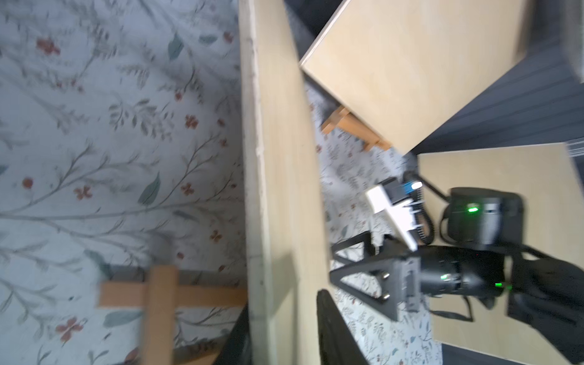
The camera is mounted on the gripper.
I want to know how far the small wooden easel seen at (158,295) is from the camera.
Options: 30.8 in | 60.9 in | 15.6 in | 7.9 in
7.9 in
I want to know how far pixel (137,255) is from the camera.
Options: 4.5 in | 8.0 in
8.0 in
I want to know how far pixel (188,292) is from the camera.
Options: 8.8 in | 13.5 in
8.8 in
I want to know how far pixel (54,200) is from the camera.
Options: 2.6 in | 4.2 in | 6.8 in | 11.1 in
6.8 in
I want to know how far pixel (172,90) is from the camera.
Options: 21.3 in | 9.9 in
9.9 in
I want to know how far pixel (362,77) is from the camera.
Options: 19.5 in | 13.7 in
13.7 in
